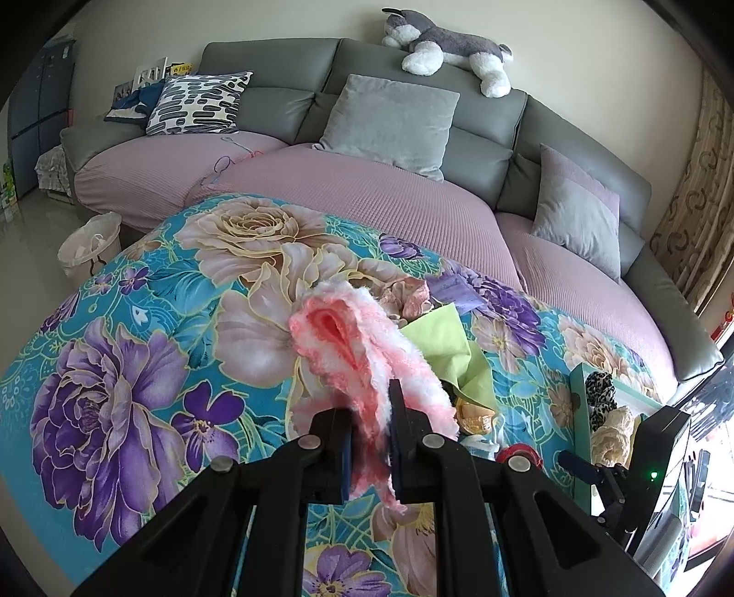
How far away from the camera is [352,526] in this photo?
0.161m

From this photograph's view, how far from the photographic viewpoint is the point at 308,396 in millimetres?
230

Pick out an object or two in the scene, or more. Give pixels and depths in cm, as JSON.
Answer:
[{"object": "fluffy pink-and-white cloth", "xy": [349, 340], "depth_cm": 11.5}, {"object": "flowered blanket", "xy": [138, 349], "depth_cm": 20.1}]

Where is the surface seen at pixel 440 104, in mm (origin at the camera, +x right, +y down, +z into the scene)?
(246, -701, 717)

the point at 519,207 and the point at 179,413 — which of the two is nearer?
the point at 179,413

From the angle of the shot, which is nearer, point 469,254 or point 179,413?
point 179,413

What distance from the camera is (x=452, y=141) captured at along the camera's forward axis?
79.4 centimetres

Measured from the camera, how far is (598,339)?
1.353 ft

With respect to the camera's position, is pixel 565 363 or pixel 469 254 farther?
pixel 469 254

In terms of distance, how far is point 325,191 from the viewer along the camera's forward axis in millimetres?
522

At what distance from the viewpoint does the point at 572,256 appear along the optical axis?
0.673 meters

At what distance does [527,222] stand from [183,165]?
3.515 ft

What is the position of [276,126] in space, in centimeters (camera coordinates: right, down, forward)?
(-34.4, -73.0, 86.8)

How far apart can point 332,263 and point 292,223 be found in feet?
0.360

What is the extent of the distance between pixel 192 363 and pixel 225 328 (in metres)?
0.049

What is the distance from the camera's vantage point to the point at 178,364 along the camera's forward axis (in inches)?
8.21

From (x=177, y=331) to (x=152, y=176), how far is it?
2.063 feet

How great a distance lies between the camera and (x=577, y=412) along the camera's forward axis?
0.266 m
